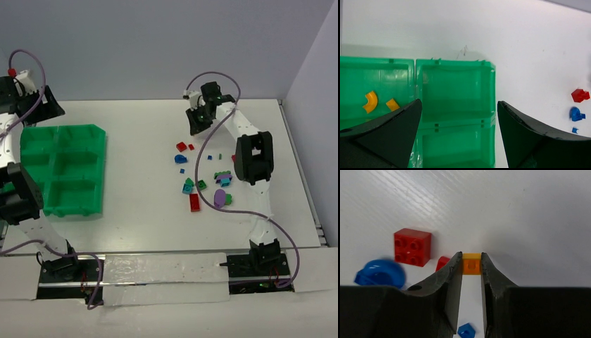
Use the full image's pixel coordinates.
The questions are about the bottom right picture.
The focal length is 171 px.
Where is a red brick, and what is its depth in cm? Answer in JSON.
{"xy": [412, 247], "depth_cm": 16.8}
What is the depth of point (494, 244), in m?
0.173
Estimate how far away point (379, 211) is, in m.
0.181
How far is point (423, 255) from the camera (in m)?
0.169
